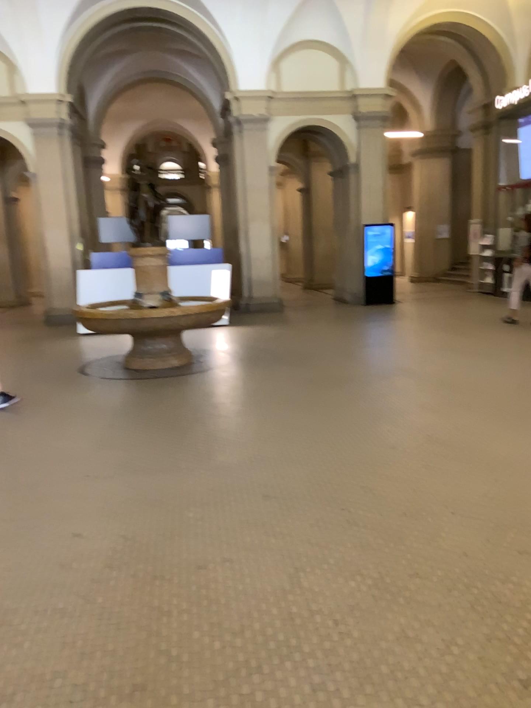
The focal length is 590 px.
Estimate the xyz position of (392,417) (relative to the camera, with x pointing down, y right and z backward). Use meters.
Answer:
(0.53, 1.01, -4.72)

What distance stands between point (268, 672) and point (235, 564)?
0.71m

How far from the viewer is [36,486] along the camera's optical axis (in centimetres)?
369

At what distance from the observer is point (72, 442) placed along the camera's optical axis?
14.8 feet

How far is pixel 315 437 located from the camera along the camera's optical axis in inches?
173

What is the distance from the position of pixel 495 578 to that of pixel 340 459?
154 cm

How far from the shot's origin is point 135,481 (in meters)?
3.71

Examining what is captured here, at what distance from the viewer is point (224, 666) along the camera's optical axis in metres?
2.05

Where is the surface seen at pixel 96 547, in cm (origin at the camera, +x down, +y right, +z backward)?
(96, -84, -290)

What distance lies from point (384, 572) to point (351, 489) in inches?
35.3

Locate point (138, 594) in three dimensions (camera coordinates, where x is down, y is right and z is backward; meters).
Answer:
(1.03, -0.54, -2.49)

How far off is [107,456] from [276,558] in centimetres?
189

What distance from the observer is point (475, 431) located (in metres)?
4.29

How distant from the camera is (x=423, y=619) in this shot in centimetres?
224

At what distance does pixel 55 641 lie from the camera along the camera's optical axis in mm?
2225

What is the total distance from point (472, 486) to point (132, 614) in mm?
2024

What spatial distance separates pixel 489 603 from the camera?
2.32 metres
